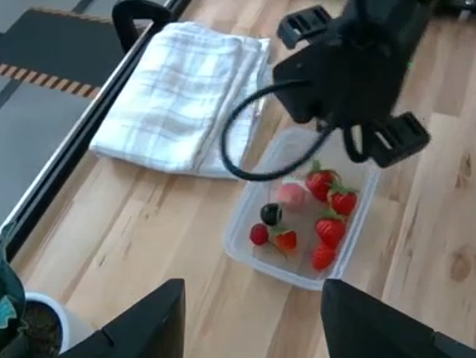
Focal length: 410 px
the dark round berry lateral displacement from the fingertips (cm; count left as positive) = -3.9
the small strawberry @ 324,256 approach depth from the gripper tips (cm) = 29.2
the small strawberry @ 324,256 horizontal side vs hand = right
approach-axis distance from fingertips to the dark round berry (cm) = 33.8
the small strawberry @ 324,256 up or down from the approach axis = down
